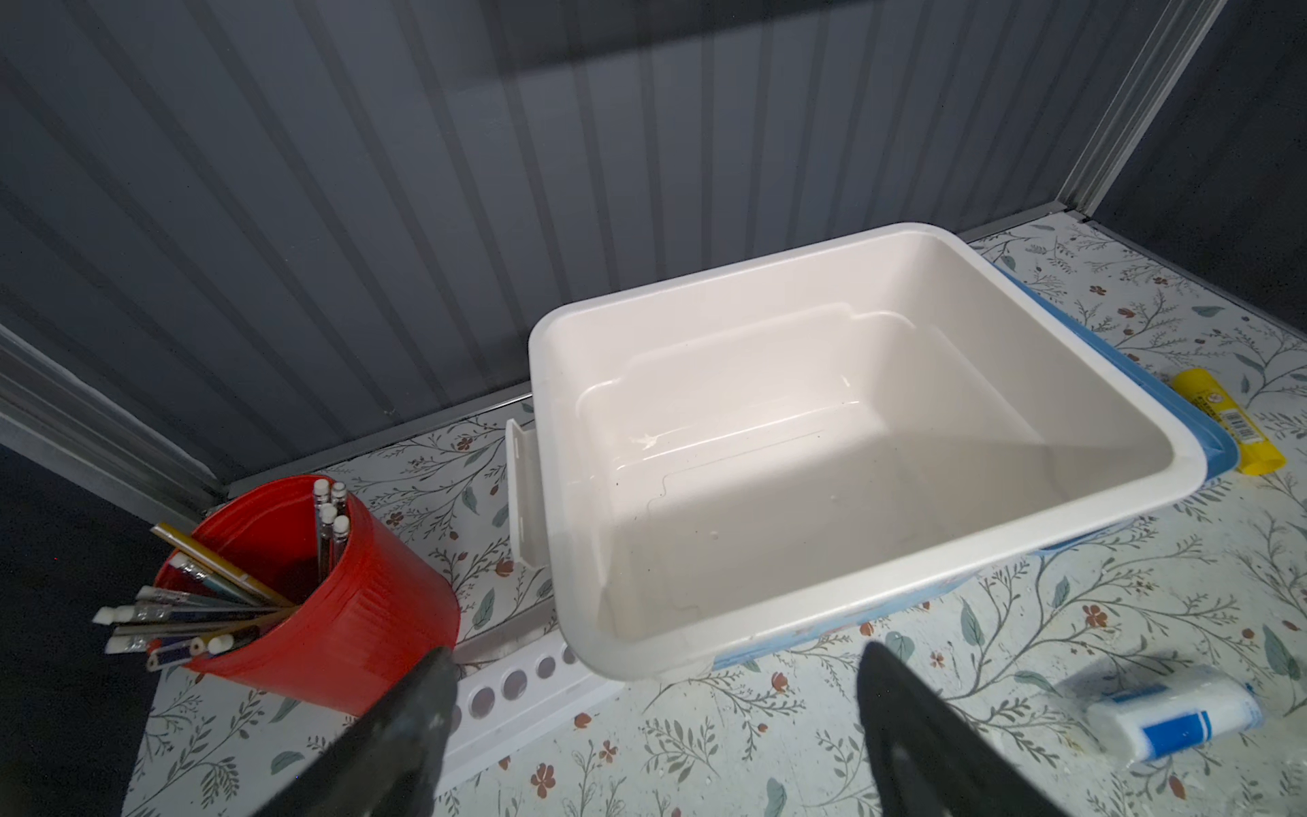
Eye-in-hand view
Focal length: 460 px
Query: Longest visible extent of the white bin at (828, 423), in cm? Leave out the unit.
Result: 35.2
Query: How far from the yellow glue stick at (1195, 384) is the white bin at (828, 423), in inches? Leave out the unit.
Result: 13.3
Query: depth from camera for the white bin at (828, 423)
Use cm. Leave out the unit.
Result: 45.6
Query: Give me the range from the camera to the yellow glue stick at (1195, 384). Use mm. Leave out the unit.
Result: 428
